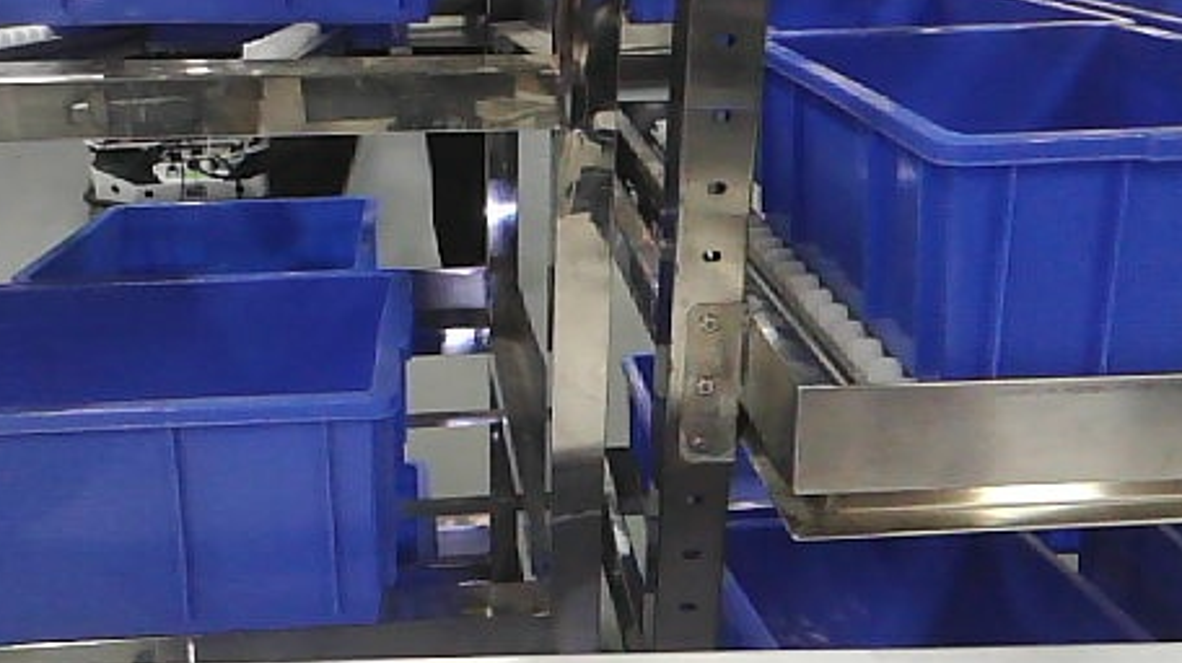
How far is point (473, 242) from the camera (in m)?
2.719
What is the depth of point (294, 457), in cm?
85.9
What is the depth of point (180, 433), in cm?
83.9
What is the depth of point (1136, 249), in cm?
75.8
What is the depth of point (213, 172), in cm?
314.3
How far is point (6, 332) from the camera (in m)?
1.161
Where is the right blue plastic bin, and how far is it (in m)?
(1038, 198), 0.741 m
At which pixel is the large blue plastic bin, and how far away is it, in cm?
(84, 457), 85.0 cm
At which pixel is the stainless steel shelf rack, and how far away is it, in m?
(843, 449), 0.758 m
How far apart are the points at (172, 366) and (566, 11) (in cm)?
59.1
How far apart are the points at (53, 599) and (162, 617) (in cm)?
7.4
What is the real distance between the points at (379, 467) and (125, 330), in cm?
39.6
